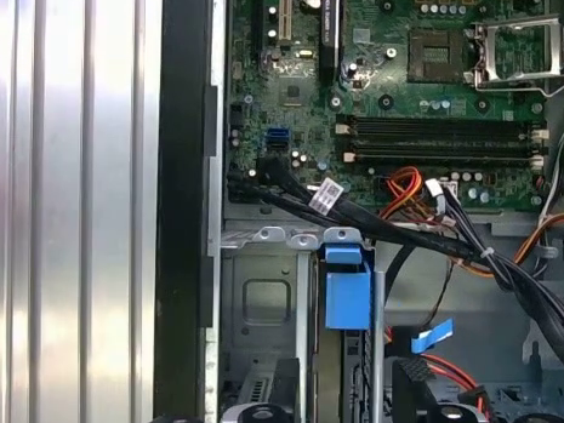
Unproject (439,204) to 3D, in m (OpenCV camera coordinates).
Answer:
(0.101, -0.005, 0.302)

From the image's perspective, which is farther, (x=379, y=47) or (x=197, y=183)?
(x=379, y=47)

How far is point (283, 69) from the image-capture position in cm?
36.6

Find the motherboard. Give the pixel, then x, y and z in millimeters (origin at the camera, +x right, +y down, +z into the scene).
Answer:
[417, 19], at (105, -149, 362)

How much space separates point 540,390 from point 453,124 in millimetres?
224

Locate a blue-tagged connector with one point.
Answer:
(432,332)

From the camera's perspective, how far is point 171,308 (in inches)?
8.40

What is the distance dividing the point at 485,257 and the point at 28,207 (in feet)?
1.14

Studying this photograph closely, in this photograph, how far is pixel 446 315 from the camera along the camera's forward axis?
381mm

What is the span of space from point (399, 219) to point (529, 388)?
19.4cm

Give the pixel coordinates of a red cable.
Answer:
[448,371]

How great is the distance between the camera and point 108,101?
39.3cm

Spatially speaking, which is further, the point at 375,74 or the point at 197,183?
the point at 375,74

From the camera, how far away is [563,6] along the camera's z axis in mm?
341

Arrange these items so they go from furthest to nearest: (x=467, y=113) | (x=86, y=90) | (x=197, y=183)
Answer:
1. (x=86, y=90)
2. (x=467, y=113)
3. (x=197, y=183)

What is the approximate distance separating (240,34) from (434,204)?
195mm

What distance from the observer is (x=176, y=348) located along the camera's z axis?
214mm

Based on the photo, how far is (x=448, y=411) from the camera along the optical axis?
0.11 meters

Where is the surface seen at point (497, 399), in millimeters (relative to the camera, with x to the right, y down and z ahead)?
(169, 147, 367)

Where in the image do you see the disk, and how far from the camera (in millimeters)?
(345,299), 227 millimeters

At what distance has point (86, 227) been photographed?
395 mm
